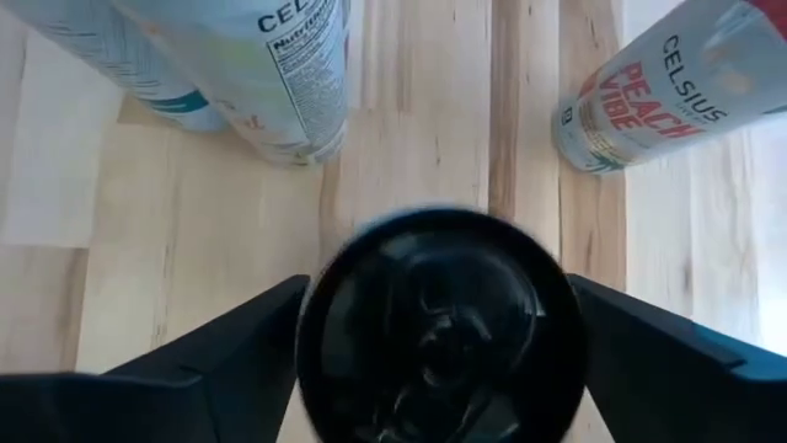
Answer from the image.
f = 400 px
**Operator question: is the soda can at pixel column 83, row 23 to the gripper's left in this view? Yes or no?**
yes

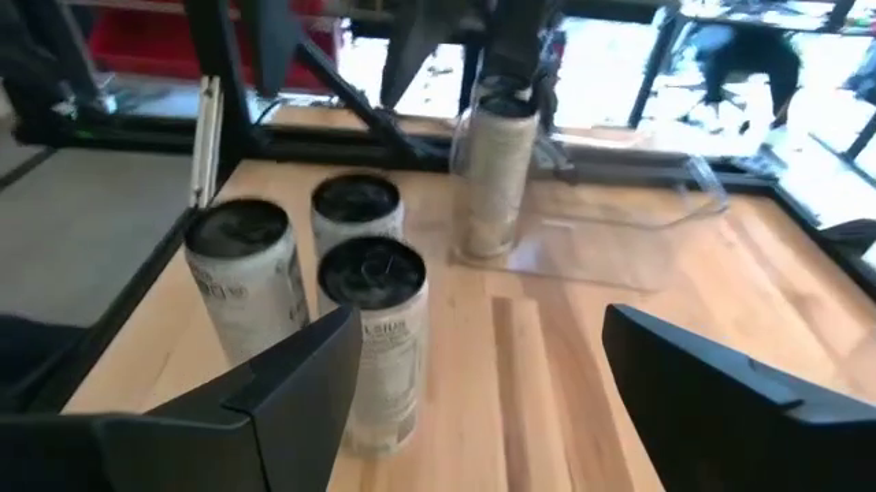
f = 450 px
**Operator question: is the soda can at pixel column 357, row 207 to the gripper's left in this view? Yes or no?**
yes

